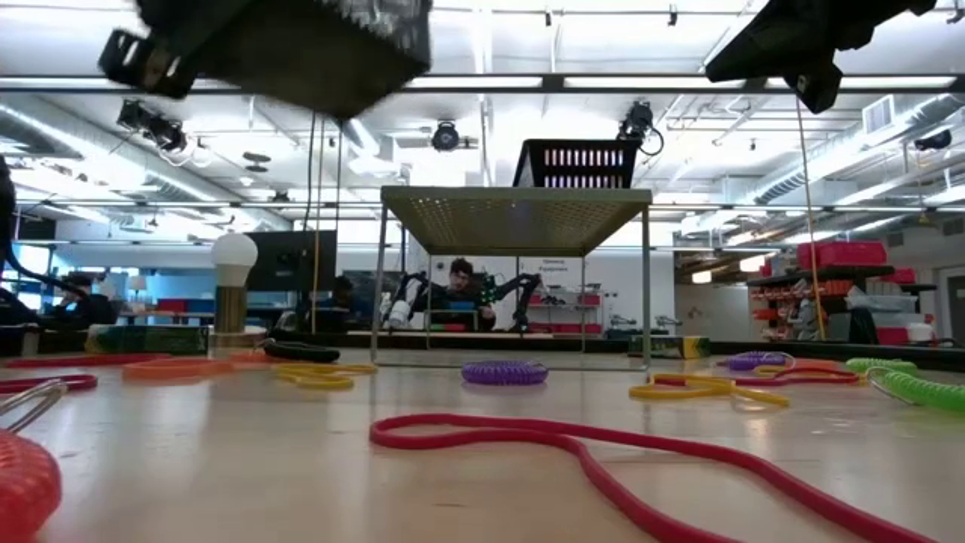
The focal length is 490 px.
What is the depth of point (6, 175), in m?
0.402
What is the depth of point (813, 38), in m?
0.340
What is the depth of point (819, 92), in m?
0.398
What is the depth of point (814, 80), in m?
0.420
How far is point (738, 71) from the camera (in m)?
0.371
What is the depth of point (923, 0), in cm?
33.8
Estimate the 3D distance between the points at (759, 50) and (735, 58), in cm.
1.6
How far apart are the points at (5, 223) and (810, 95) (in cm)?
69.6
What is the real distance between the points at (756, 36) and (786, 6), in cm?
2.8
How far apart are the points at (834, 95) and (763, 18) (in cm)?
10.3
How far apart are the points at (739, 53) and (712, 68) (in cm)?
2.0
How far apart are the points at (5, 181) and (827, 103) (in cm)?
68.4
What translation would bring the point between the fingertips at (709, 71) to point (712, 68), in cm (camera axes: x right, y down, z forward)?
0.0, 0.0, -0.6
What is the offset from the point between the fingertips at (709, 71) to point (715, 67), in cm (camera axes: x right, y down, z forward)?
0.1, -0.1, -0.7
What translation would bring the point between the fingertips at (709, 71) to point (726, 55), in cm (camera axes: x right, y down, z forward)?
0.7, -0.8, -1.1
